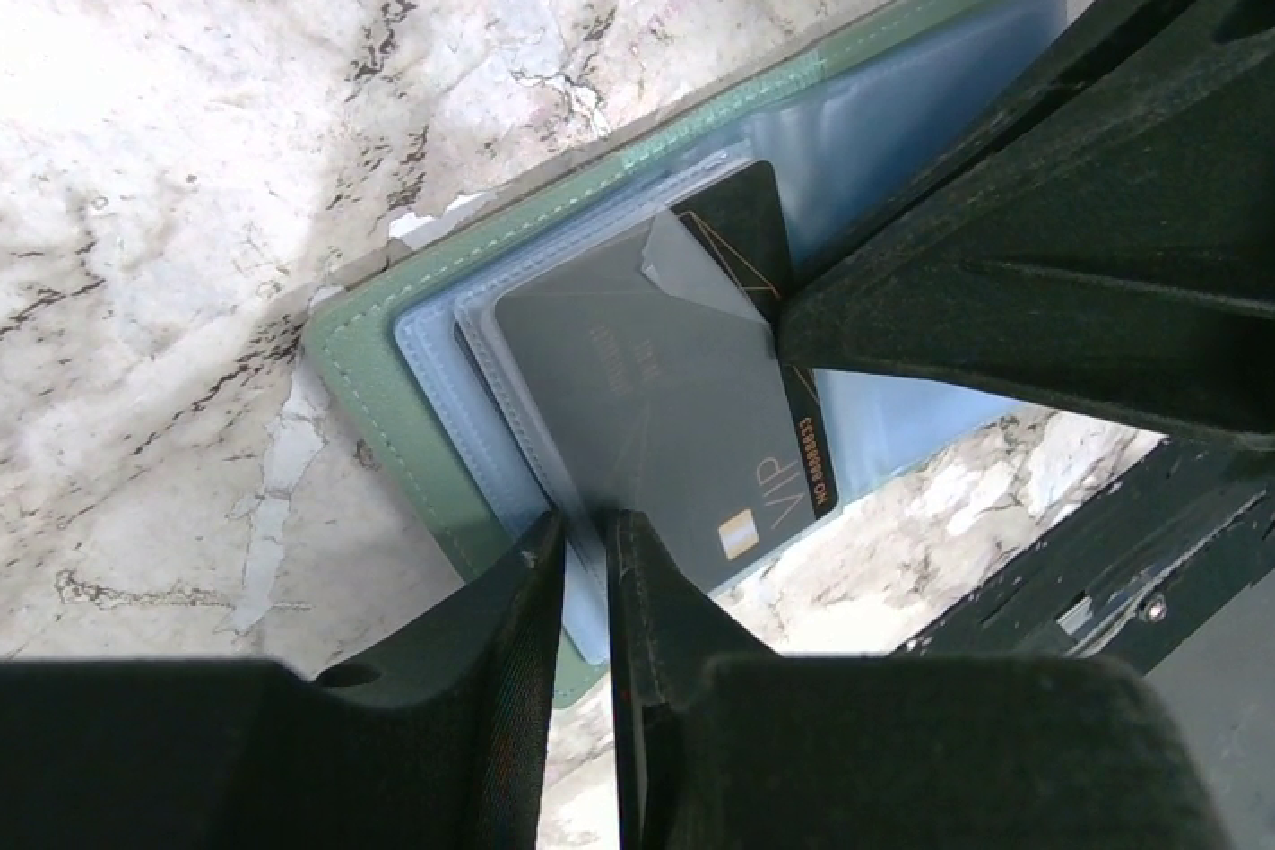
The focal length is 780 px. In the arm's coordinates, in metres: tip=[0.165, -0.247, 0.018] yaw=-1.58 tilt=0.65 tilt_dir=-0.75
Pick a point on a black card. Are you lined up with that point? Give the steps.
Black card: pixel (682, 420)
Going straight down, the gripper lands at: (565, 503)
Gap right in the image: about 0.020 m
Gap up in the image: about 0.018 m
Image right, in the arm's axes = (cos(yaw), sin(yaw)) = (cos(-1.58), sin(-1.58)) = (-0.009, -1.000)
Image up, in the arm's axes = (-sin(yaw), cos(yaw)) = (1.000, -0.009)
Move = gap right * image right + gap up * image up = 0.020 * (-0.009, -1.000) + 0.018 * (1.000, -0.009) = (0.018, -0.020) m
Target = tip + move = (0.165, -0.247) + (0.018, -0.020) = (0.183, -0.267) m
Distance to move = sqrt(0.018^2 + (-0.020)^2) = 0.027 m
Lined up (within 0.02 m)? 0.027 >= 0.02, so no
